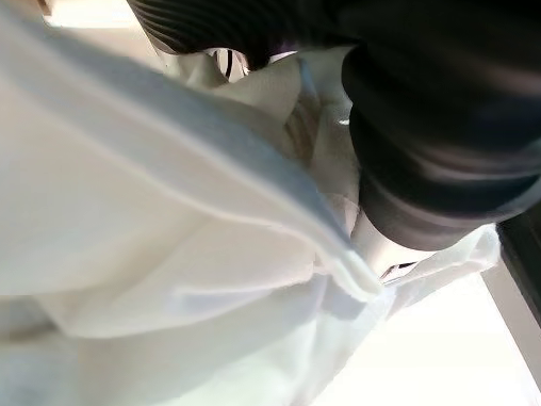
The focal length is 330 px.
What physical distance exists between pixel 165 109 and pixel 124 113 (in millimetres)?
10

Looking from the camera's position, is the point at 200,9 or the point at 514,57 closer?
the point at 514,57

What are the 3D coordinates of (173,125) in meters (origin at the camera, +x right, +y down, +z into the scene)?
(-0.026, -0.021, 0.093)

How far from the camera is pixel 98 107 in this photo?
0.297 feet

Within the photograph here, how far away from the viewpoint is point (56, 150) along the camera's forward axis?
0.094m

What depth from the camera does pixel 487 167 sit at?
0.284ft

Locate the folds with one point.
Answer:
[260,274]

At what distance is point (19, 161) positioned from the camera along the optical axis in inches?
3.76

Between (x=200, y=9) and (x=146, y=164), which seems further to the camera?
(x=200, y=9)

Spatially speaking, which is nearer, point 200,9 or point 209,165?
point 209,165

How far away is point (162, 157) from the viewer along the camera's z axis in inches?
3.69

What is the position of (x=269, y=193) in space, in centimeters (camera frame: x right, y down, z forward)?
(0.0, -0.3, 9.3)

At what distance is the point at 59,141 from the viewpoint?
0.093 meters

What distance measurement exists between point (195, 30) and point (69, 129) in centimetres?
8.0

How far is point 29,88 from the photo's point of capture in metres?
0.114

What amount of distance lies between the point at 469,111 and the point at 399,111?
12 millimetres

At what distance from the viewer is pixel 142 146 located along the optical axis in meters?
0.093
